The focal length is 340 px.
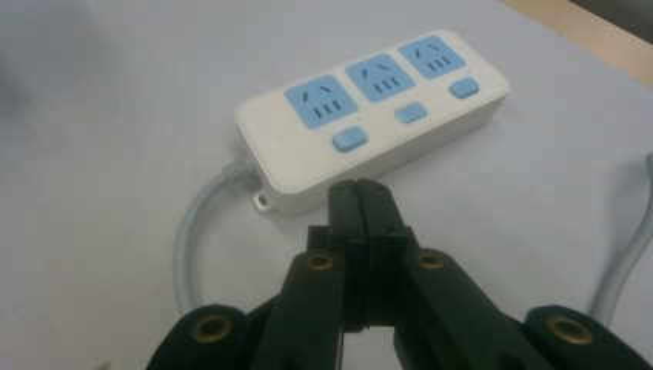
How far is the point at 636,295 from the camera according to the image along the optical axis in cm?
18.0

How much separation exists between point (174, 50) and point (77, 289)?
0.594ft

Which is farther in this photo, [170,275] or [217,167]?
[217,167]

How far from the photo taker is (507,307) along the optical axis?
17.5 cm

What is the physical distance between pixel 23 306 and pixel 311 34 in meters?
0.25

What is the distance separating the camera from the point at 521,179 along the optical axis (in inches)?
8.38

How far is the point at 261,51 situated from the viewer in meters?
0.26

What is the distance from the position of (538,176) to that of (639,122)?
3.96 inches

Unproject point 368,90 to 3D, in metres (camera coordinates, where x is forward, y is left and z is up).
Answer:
(0.204, -0.026, 0.058)

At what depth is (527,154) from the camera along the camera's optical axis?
0.22 m

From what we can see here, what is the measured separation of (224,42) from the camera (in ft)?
0.87

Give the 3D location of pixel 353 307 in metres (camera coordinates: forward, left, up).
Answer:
(0.080, -0.007, -0.029)

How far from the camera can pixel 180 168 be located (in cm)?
20.8

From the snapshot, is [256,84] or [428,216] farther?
[256,84]

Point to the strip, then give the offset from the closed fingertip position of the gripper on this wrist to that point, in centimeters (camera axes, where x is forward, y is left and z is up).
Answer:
[370,116], offset (8.2, -1.7, 4.6)

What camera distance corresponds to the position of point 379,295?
80 millimetres

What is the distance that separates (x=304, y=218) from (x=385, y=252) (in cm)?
11.8
